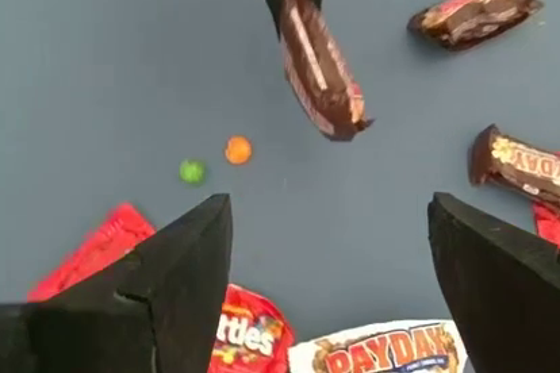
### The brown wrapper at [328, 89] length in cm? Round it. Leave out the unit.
8

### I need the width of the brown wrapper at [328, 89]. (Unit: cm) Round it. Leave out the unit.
3

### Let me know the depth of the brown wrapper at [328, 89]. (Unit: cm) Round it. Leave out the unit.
20

